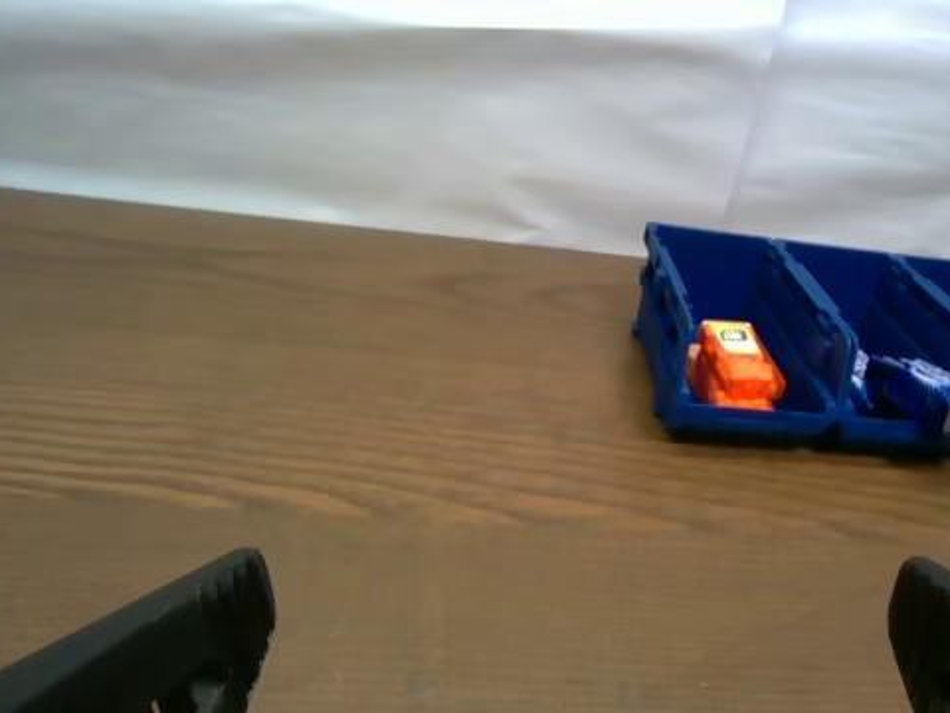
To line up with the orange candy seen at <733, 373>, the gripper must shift right.
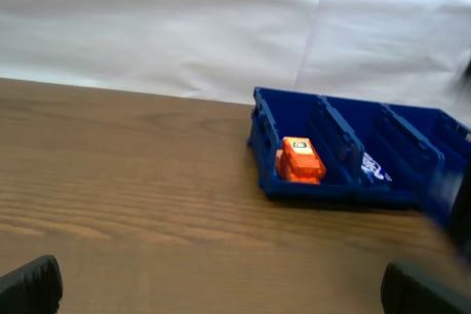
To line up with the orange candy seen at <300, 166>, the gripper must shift right.
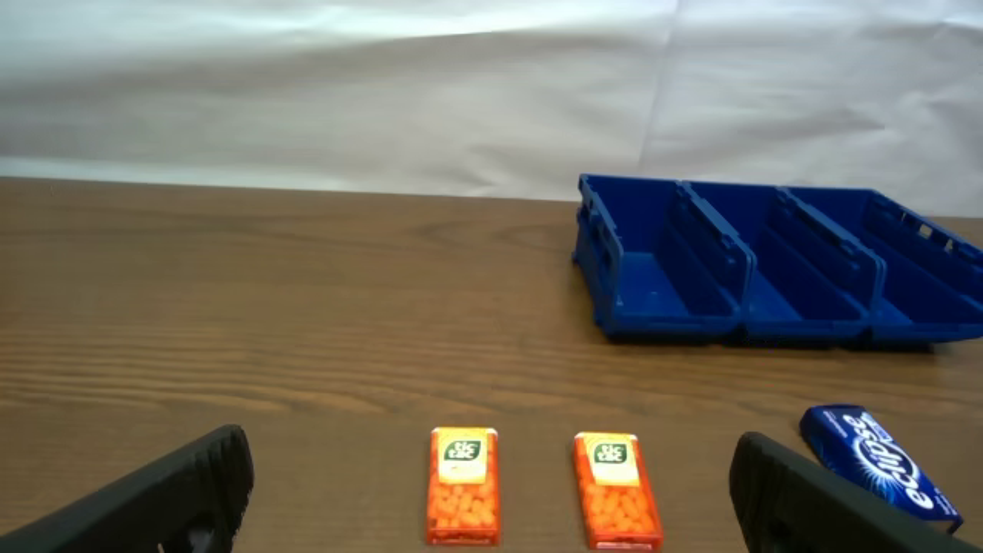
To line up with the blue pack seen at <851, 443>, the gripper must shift right.
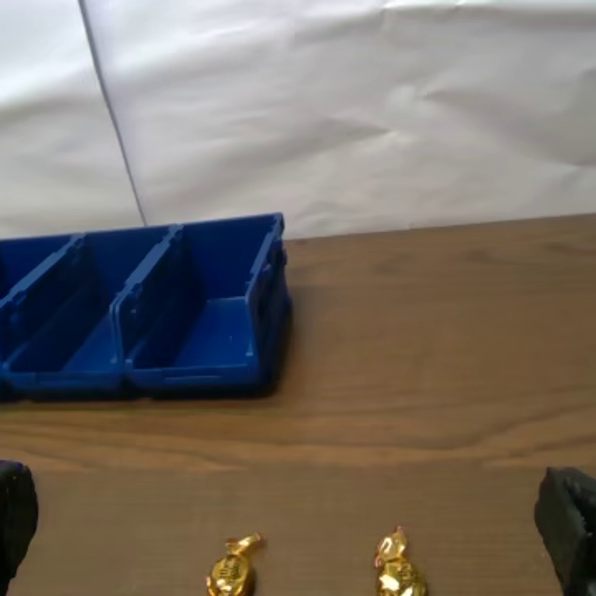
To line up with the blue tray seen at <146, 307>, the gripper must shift left.
